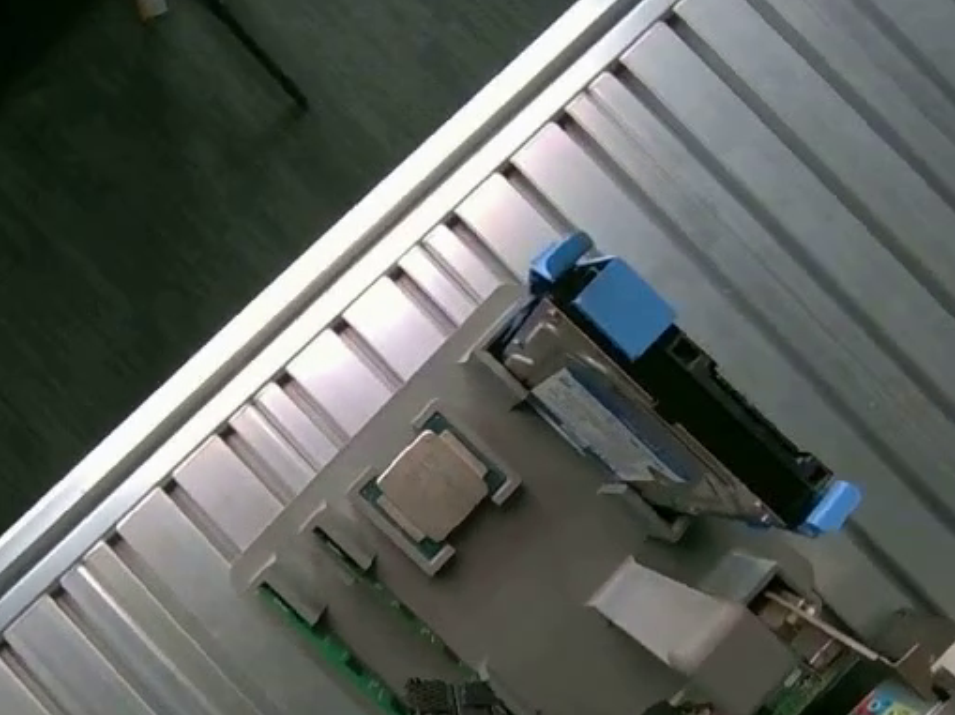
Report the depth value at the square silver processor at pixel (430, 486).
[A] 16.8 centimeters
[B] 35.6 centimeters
[B] 35.6 centimeters
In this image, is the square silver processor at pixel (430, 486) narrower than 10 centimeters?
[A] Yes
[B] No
[A] Yes
